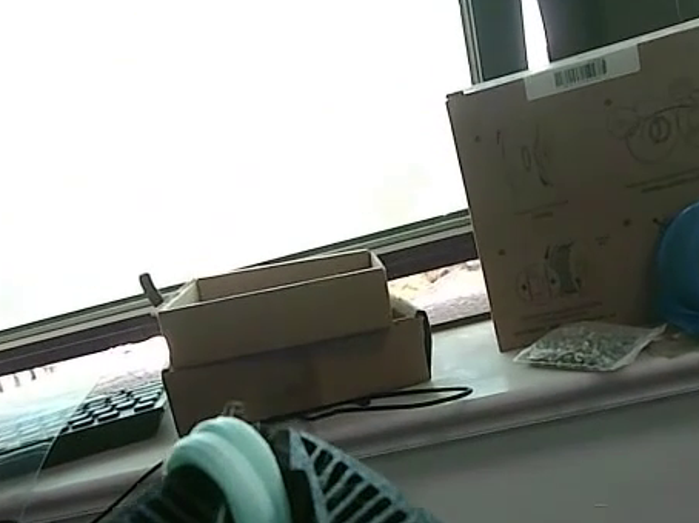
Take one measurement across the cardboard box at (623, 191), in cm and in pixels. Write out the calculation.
Actual span ≈ 18.2 cm
Edges: (594, 53), (650, 317)
Span in pixels = √((650 - 594)² + (317 - 53)²) = 270 px
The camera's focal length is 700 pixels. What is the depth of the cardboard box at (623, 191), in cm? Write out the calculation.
Depth = focal length · actual span / span in pixels = 700 · 18.2 / 270 = 47.2 cm
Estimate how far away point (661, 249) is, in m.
0.473
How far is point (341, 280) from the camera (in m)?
0.450
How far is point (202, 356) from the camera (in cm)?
45.3
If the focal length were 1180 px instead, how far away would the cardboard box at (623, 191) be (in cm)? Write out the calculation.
Depth = focal length · actual span / span in pixels = 1180 · 18.2 / 270 = 79.5 cm
